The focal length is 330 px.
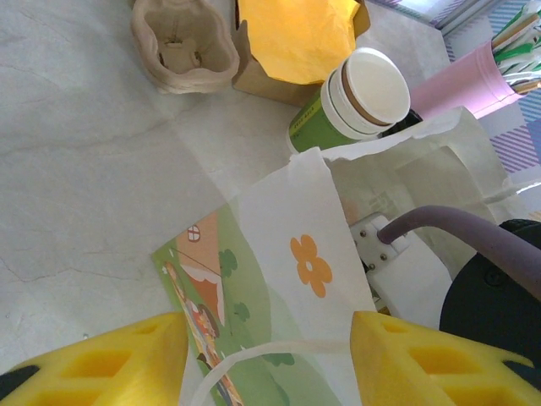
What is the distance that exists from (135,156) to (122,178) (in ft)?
0.09

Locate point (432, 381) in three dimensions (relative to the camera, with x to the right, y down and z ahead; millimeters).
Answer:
(29, 31, 57)

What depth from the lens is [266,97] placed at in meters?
0.45

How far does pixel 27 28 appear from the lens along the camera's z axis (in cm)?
33.0

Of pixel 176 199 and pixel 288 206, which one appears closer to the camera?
pixel 288 206

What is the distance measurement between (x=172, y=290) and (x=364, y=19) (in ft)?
1.65

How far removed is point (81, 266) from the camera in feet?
0.98

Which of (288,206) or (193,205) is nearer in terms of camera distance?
(288,206)

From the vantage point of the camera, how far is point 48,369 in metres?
0.06

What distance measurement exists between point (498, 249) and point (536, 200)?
2.459 ft

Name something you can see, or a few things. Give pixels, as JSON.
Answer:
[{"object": "white printed paper bag", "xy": [287, 245]}]

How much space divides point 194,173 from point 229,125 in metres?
0.08

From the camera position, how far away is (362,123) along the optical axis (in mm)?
346

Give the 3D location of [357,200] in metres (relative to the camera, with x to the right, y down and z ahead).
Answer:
(0.062, -0.003, 0.224)

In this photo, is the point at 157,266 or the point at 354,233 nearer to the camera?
the point at 354,233

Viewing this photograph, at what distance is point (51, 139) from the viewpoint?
31.4cm

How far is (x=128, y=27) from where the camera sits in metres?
0.38

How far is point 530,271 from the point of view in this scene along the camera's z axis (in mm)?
74
